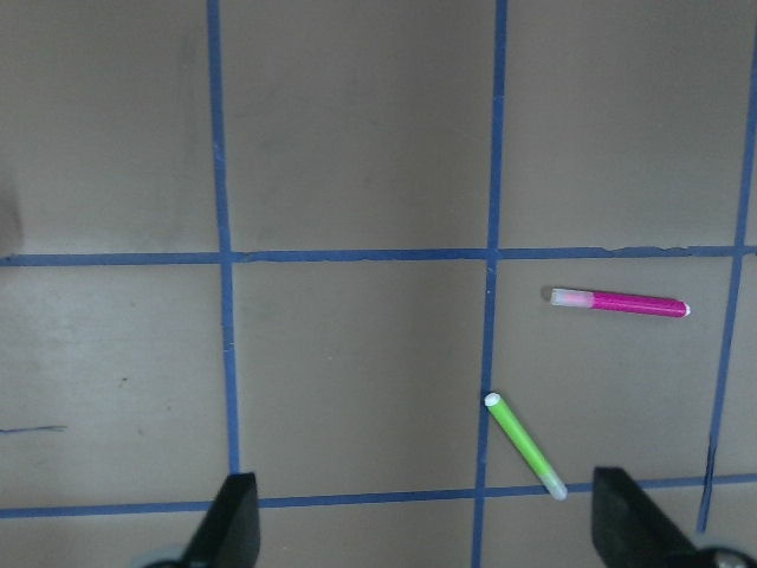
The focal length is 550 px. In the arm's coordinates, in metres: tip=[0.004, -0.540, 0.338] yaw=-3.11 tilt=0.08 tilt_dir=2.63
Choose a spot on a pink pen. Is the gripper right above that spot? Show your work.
Pink pen: at (574, 298)
Spot straight below the gripper: (368, 297)
Error right in the image ≈ 0.192 m
Error up in the image ≈ -0.007 m
Image right, in the arm's axes = (cos(yaw), sin(yaw)) = (cos(-3.11), sin(-3.11)) = (-1.000, -0.032)
Image up, in the arm's axes = (-sin(yaw), cos(yaw)) = (0.032, -1.000)
Move = error right × image right + error up × image up = 0.192 × (-1.000, -0.032) + (-0.007) × (0.032, -1.000) = (-0.192, 0.001) m
Target = tip + move = (0.004, -0.540) + (-0.192, 0.001) = (-0.188, -0.539) m
Distance to move = √((-0.192)² + 0.001²) = 0.192 m
Lined up (within 0.02 m)? 0.192 ≥ 0.02, so no
